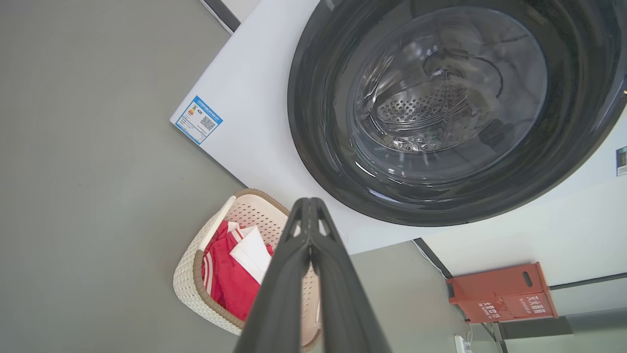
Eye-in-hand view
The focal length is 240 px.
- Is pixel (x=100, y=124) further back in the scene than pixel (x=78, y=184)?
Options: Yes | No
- Yes
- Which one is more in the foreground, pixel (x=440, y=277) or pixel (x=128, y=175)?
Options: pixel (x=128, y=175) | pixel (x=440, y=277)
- pixel (x=128, y=175)
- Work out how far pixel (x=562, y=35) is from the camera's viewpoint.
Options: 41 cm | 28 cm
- 28 cm
